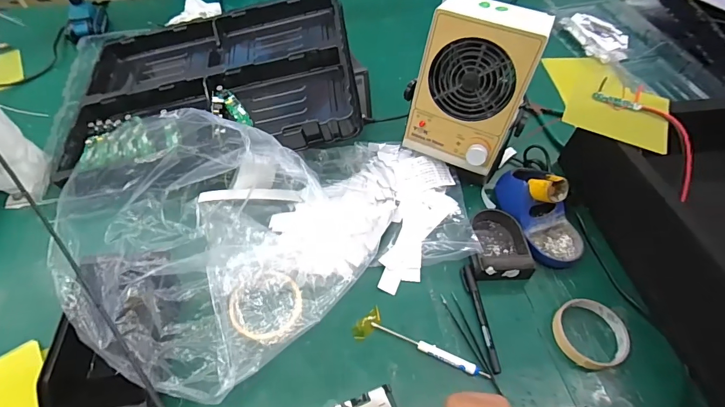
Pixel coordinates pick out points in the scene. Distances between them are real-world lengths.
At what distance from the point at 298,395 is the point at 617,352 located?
0.38 metres

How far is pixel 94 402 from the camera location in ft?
1.40

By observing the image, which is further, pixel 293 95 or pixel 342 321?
pixel 293 95

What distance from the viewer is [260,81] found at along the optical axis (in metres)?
0.66

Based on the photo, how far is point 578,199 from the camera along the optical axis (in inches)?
24.37

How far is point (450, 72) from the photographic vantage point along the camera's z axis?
52.3cm

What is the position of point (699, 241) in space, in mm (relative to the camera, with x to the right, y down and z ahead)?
(372, 42, 446)

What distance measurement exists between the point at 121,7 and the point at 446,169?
0.92 meters

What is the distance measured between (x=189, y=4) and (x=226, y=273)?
736mm

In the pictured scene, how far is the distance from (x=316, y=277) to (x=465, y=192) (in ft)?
0.90

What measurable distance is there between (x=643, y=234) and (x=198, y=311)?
55.6 centimetres

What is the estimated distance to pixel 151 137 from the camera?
0.60m

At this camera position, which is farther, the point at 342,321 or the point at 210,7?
the point at 210,7

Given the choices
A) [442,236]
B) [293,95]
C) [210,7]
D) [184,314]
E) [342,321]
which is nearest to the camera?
[184,314]

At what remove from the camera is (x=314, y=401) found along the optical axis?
17.64 inches

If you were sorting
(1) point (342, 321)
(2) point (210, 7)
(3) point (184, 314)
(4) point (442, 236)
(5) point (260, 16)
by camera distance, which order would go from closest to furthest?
(3) point (184, 314) → (1) point (342, 321) → (4) point (442, 236) → (5) point (260, 16) → (2) point (210, 7)

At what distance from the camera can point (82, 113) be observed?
630 millimetres

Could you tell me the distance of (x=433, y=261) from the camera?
0.54 m

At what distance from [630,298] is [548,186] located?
18.5 centimetres

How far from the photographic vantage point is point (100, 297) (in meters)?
0.42

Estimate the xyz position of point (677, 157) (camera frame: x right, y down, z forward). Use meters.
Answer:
(0.424, -0.062, 0.540)

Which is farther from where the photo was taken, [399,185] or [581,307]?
[399,185]

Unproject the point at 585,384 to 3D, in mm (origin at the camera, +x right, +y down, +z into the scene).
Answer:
(258, 210, 466)
